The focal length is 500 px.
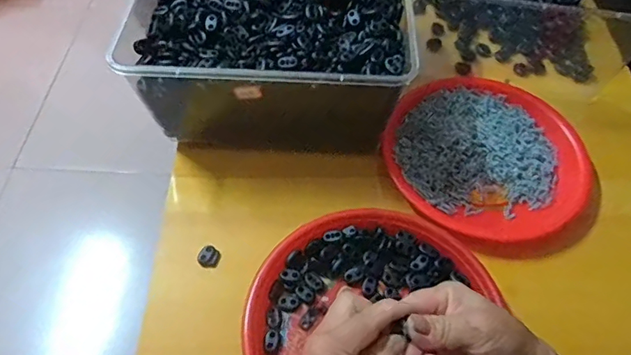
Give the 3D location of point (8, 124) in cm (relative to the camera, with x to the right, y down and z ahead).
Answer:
(-110.6, -19.2, 181.0)

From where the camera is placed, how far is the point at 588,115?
0.643 m

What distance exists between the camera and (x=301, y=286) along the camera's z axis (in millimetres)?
491

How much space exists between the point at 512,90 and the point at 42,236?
1.085 metres

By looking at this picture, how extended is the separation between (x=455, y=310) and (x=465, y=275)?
0.122m

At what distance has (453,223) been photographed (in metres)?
0.524

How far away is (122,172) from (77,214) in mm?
153

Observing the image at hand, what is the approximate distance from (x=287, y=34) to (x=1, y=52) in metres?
1.685

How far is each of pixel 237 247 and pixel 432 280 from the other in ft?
0.662

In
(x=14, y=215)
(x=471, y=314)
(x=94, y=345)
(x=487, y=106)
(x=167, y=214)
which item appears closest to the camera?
(x=471, y=314)

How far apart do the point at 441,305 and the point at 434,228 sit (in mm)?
142

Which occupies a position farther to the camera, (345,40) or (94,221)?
(94,221)

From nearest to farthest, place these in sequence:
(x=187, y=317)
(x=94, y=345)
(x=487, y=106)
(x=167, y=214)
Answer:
(x=187, y=317) → (x=167, y=214) → (x=487, y=106) → (x=94, y=345)

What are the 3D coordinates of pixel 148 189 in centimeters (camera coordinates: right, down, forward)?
(-44.5, 3.3, 133.9)

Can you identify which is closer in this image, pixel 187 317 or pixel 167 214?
pixel 187 317

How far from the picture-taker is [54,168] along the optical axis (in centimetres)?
125.4

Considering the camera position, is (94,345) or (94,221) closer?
(94,345)

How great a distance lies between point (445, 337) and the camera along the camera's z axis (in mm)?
359

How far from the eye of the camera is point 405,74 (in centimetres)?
47.2

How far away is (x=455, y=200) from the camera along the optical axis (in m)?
0.557

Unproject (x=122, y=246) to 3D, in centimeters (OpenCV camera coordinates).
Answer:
(-47.3, 17.0, 122.8)

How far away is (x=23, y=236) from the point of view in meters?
1.172

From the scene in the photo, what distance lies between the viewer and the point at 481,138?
59.3cm
